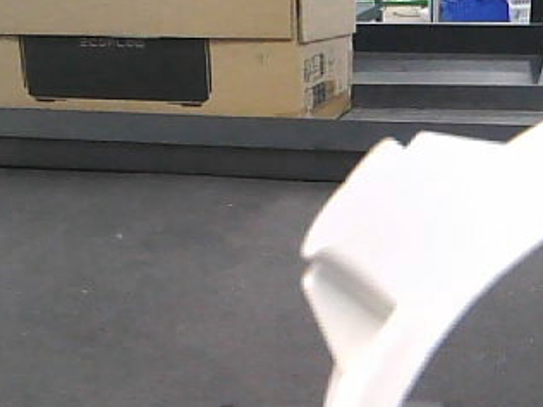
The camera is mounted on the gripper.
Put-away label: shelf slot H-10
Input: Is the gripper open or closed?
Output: Can't tell from this view
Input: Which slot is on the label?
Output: H-10
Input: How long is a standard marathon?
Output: A standard marathon is about 42.2 kilometres long.
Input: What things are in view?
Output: A cardboard box, dark shelving and a white curved part
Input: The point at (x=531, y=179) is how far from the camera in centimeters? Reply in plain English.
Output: The z-distance from the camera to the point at (x=531, y=179) is 9.0 centimetres.
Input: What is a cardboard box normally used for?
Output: It is used for packing, storing or shipping goods.
